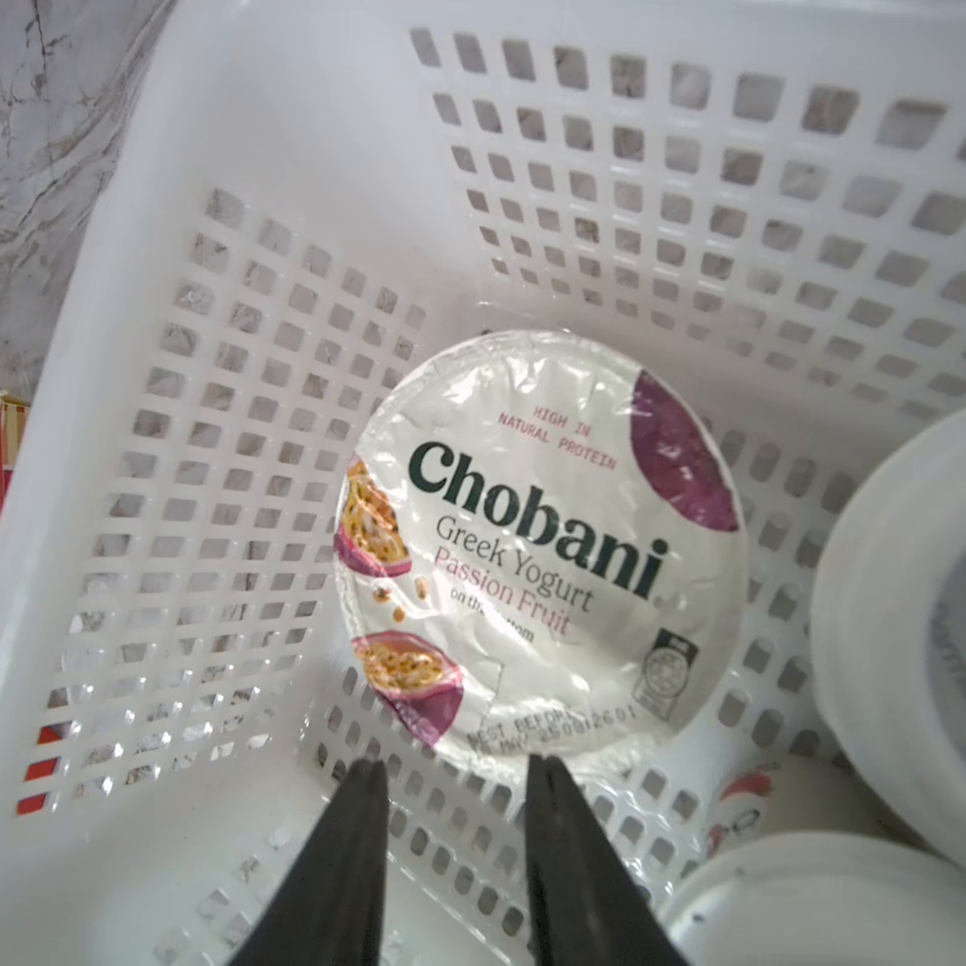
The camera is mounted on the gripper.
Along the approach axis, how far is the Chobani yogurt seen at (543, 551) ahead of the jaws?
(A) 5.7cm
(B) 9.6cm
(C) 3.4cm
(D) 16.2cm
(C)
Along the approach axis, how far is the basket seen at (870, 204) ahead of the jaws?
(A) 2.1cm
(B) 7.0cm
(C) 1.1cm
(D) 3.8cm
(D)
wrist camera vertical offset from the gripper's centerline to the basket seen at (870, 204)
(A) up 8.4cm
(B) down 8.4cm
(A)
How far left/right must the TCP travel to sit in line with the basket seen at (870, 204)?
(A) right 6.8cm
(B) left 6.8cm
(A)
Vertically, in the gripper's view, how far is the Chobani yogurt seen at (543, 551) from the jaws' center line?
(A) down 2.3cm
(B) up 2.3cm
(B)
